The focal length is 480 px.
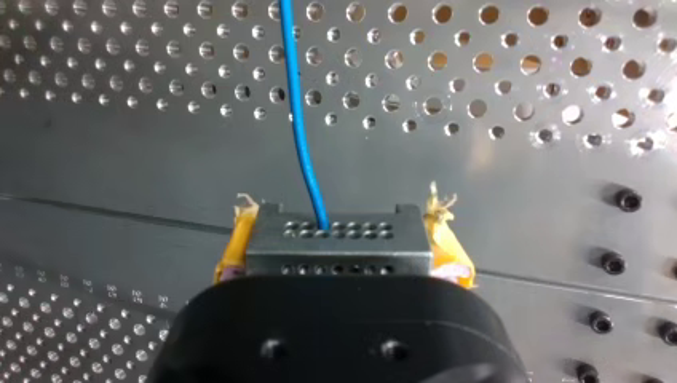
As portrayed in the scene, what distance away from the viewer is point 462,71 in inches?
8.64

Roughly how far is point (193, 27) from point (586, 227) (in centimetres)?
21.9

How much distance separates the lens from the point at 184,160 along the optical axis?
0.276 metres

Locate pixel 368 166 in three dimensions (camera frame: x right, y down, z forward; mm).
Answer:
(16, -16, 245)

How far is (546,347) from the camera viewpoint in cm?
24.3

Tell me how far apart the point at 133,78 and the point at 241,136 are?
72mm

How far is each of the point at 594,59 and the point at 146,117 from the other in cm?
23.1

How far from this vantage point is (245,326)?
0.079 meters

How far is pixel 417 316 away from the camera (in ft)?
0.264

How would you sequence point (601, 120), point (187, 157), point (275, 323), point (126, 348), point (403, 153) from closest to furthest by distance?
point (275, 323) < point (601, 120) < point (403, 153) < point (187, 157) < point (126, 348)

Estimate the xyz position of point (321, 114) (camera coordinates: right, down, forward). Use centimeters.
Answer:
(-0.8, -4.3, 24.5)

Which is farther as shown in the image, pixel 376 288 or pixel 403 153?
pixel 403 153

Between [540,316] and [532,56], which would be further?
[540,316]

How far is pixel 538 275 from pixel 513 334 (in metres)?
0.035

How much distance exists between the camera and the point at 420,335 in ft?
0.251

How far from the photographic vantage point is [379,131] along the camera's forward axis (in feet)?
0.782

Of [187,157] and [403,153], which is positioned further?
[187,157]

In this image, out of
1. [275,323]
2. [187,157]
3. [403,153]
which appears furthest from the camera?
[187,157]

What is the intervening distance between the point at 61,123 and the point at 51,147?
0.019m

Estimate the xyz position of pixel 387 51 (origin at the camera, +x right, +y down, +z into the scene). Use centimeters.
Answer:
(2.4, -6.9, 22.7)

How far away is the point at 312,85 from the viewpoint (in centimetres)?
24.2

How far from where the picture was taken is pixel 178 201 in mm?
285

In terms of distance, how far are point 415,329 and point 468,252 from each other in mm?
173
